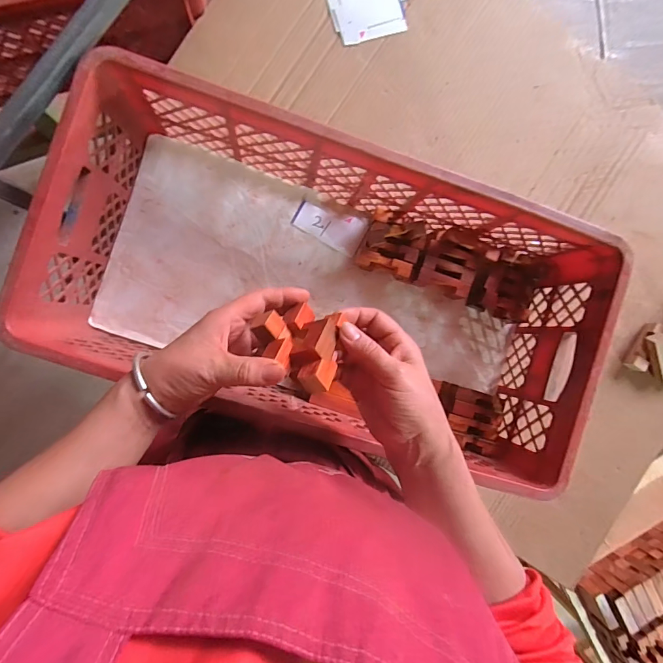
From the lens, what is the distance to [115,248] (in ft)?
1.779

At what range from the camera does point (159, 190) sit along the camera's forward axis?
54.4 centimetres

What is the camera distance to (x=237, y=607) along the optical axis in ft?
0.581

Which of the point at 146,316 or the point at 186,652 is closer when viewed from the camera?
the point at 186,652

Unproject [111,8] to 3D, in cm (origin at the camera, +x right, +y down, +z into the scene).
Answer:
(-22.9, -33.5, 38.5)

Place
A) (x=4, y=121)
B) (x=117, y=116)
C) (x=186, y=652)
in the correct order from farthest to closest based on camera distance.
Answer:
(x=117, y=116)
(x=4, y=121)
(x=186, y=652)

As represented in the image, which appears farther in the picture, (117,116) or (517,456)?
(517,456)

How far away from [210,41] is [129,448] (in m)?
0.572

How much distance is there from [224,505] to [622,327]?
71.4 centimetres

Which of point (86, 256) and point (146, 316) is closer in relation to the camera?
point (86, 256)

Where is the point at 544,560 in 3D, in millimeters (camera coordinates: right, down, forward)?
(346, 374, 661)

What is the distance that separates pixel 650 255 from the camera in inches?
26.57

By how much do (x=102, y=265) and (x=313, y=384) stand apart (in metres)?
0.393

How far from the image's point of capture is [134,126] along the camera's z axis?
19.19 inches

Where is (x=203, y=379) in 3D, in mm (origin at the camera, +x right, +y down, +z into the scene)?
(-106, 39, 314)

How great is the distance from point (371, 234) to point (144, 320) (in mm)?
350

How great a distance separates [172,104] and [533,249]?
503mm

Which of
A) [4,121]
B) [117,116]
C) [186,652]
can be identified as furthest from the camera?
[117,116]

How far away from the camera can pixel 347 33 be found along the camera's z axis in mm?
589

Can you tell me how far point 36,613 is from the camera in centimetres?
16.1

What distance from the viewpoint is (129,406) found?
31.8 cm

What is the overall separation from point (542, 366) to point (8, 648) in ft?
1.897

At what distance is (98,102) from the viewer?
0.408 meters
